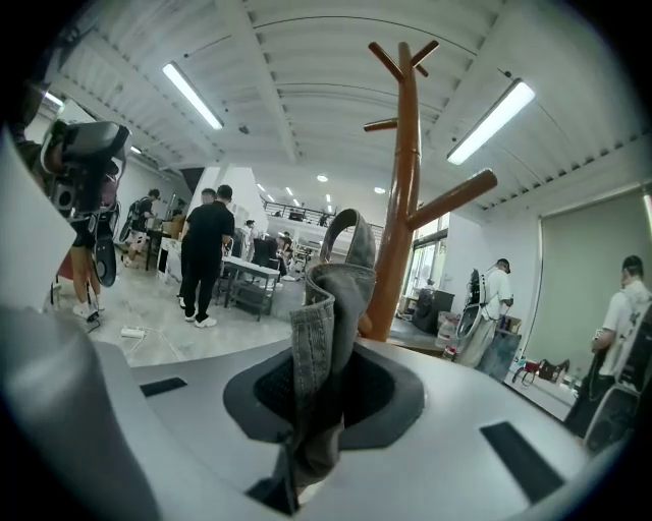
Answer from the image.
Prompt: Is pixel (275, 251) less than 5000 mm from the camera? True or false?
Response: True.

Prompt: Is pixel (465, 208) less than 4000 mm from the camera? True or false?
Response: True.

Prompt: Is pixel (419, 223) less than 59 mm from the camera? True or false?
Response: False.

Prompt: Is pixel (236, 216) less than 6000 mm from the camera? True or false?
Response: True.

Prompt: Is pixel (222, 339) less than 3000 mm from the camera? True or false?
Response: True.

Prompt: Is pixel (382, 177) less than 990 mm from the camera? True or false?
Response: False.

